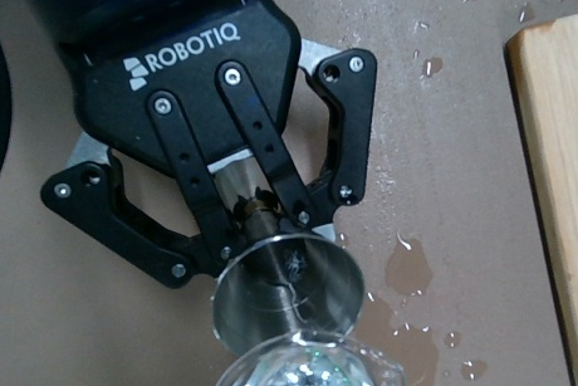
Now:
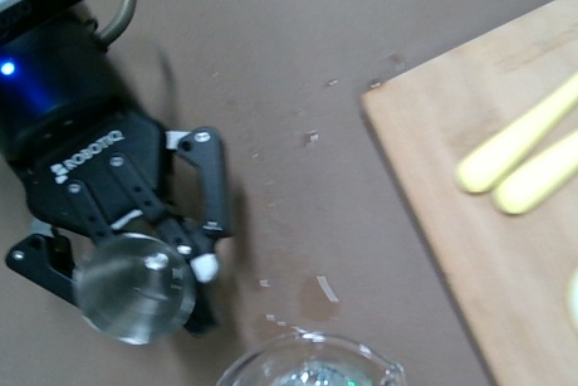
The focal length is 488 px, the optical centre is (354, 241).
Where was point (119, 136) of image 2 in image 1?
[234, 34]
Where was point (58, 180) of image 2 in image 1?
[133, 84]
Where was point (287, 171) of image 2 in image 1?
[395, 104]
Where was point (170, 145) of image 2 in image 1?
[304, 62]
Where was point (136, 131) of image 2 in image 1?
[259, 31]
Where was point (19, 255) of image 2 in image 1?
[64, 191]
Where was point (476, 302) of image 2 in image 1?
out of view
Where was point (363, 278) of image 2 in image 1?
[463, 255]
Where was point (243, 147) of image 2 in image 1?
hidden
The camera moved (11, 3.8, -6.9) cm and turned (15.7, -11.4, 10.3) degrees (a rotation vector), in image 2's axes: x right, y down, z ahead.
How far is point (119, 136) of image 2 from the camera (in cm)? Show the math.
Match in image 1: (234, 34)
Lens distortion: small
Without the rotation = (234, 34) rotated by (-15.7, 11.4, -10.3) degrees = (318, 196)
Parallax in x = 318 − 119 = 199 px
Pixels from centre = 318 − 354 = -36 px
Depth = (focal length × move right − pixels from centre × move ahead) ÷ parallax = (488 × 11 − (-36) × (-6.9)) ÷ 199 = (5368 − 248.4) ÷ 199 = 5119.6 ÷ 199 = 25.7 cm
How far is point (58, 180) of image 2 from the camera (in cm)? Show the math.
Match in image 1: (133, 84)
Lens distortion: small
Without the rotation = (133, 84) rotated by (-15.7, 11.4, -10.3) degrees = (237, 257)
Parallax in x = 237 − 58 = 179 px
Pixels from centre = 237 − 354 = -117 px
Depth = (focal length × move right − pixels from centre × move ahead) ÷ parallax = (488 × 11 − (-117) × (-6.9)) ÷ 179 = (5368 − 807.3) ÷ 179 = 4560.7 ÷ 179 = 25.5 cm
